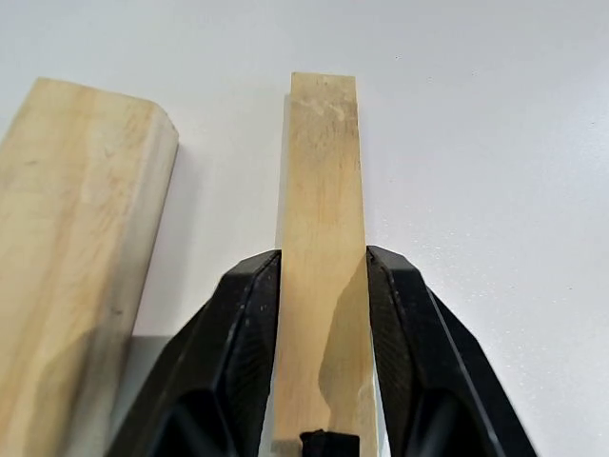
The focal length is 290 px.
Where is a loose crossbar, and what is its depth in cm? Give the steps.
Pixel: (321, 181)
Edge pixels: (324, 74), (324, 430)
Apparent size = 430 - 74 = 356 px
True size ≈ 13.4 cm
Distance from the camera = focal length * true size / apparent size = 290 * 13.4 / 356 = 10.9 cm
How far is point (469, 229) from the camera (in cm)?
12.1
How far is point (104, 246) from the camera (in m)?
0.084
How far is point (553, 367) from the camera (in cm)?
10.6
